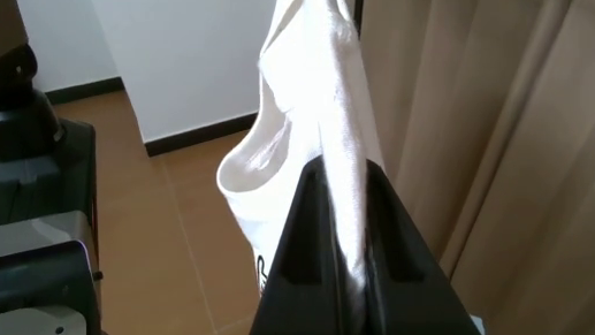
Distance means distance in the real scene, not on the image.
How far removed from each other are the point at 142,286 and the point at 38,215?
1.083m

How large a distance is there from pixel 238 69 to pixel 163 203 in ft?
2.543

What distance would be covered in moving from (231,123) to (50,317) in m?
1.803

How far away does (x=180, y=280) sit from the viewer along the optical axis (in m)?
1.434

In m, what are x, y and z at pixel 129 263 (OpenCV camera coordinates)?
(-0.670, 0.383, 1.500)

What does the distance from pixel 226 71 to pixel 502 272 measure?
153.9cm

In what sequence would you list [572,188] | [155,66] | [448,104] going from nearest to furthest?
[572,188] < [448,104] < [155,66]

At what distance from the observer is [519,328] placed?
106.3cm

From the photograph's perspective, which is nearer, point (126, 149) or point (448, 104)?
point (448, 104)

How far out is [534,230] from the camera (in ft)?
3.003

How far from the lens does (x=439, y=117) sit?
113.0 cm

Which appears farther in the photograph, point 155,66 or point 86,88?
point 86,88

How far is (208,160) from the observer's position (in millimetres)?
2008

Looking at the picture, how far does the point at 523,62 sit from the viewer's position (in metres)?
0.787

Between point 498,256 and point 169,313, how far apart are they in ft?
3.655

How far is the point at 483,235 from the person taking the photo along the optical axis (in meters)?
1.040

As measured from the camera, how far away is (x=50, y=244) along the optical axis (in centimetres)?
41.5

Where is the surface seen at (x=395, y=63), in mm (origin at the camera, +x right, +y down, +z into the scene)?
(337, -354, 1271)

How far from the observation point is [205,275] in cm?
145.0

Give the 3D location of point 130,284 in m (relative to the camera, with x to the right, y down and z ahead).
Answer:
(-0.632, 0.447, 1.420)

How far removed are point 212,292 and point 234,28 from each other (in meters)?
1.226

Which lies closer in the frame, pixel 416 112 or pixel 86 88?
pixel 416 112

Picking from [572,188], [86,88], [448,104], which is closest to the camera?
[572,188]
